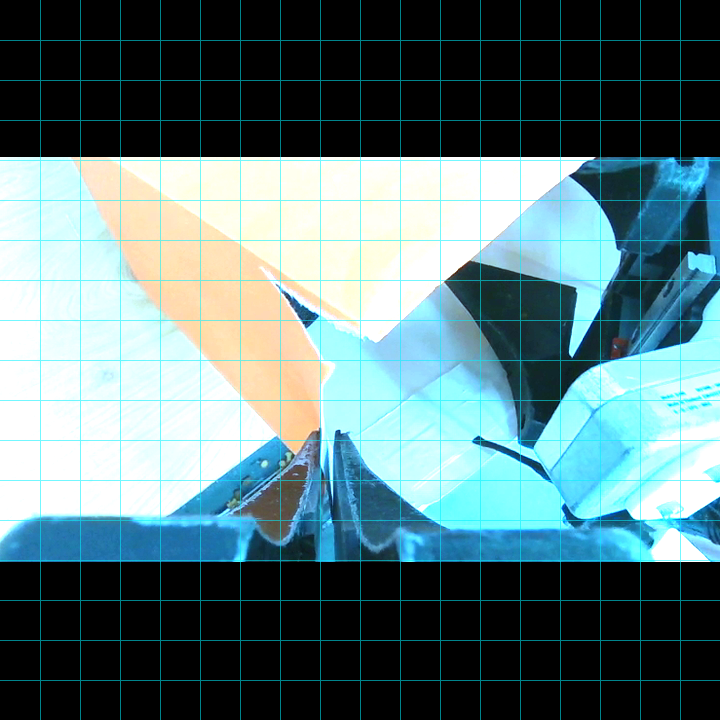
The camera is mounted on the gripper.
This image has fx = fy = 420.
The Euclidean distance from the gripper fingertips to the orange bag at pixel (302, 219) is seven centimetres.
